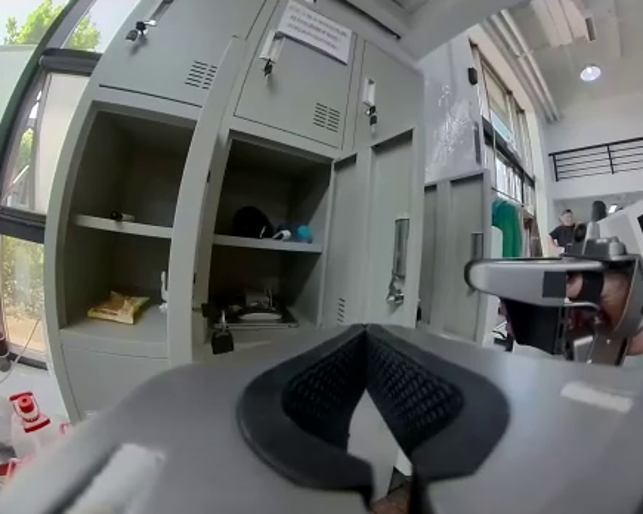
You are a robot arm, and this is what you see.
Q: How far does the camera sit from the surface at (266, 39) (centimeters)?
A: 38.5 centimeters
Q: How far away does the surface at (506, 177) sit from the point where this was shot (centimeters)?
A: 256.7 centimeters
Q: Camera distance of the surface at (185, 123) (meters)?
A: 0.373 meters
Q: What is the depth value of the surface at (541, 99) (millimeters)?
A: 2770 millimeters
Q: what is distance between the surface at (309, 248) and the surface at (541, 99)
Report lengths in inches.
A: 257.9 inches
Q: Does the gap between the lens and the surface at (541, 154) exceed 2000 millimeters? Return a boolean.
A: true
